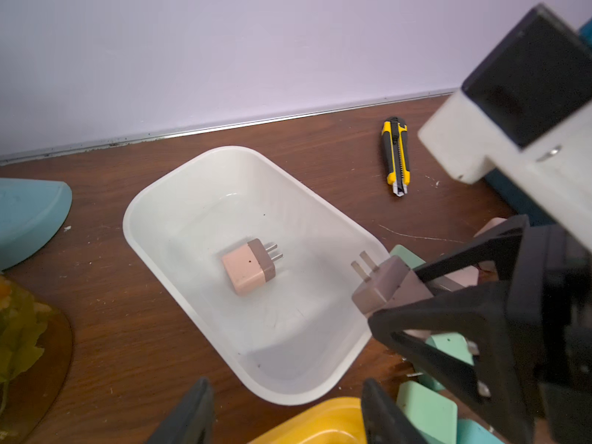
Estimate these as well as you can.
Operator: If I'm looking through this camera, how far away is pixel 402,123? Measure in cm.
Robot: Its depth is about 43.1 centimetres.
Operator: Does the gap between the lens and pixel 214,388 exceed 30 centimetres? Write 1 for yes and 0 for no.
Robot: 0
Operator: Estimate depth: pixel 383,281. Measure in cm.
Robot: Estimated at 15.3 centimetres.
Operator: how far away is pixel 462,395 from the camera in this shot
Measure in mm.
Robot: It's roughly 116 millimetres from the lens.
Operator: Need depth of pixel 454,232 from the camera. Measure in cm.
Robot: Somewhere near 33.4 centimetres.
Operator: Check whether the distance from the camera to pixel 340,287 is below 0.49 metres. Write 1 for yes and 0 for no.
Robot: 1
